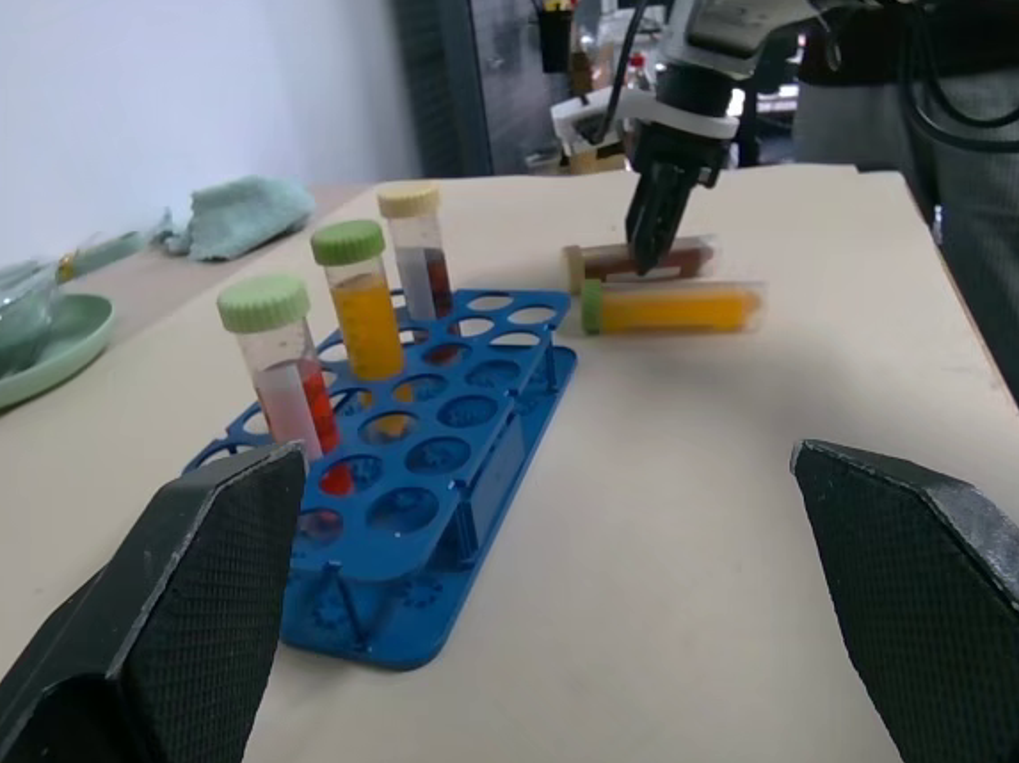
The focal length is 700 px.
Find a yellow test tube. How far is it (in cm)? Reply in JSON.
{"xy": [721, 308], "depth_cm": 43.8}
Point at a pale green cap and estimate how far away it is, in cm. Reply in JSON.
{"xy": [265, 303], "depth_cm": 25.9}
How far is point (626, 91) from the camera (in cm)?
44.4
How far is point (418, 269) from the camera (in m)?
0.39
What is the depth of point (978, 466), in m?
0.30
